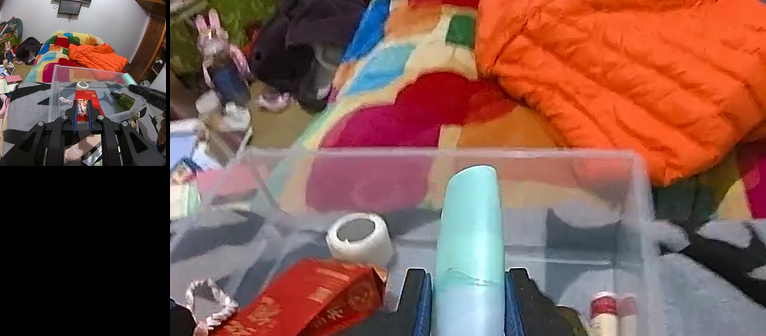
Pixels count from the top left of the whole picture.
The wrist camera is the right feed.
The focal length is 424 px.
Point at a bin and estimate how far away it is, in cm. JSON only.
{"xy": [641, 191], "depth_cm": 18.8}
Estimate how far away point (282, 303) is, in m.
0.195
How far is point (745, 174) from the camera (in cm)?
41.3
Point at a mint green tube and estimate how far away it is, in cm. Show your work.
Position in the image: (470, 252)
Edge pixels: (432, 278), (505, 279)
Size in pixels = √((505 - 432)² + (279 - 278)²) = 73 px
Real size ≈ 2.0 cm
Distance from the camera = focal length · real size / size in pixels = 424 · 2.0 / 73 = 11.6 cm
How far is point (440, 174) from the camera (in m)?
0.241
